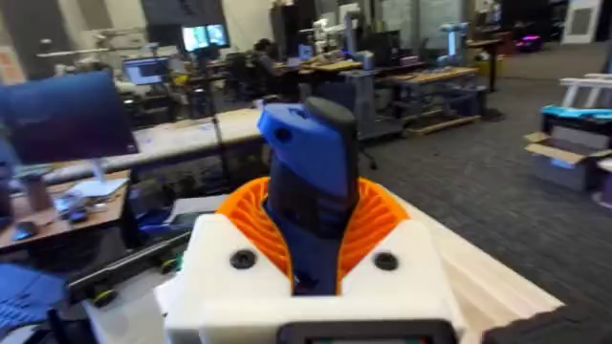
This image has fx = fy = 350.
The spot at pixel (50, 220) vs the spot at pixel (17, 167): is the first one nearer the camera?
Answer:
yes
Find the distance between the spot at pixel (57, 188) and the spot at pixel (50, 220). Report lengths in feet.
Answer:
1.4 feet
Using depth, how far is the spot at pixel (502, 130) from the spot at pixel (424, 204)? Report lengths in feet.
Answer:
7.1 feet
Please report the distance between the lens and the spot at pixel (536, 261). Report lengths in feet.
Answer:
6.8 feet
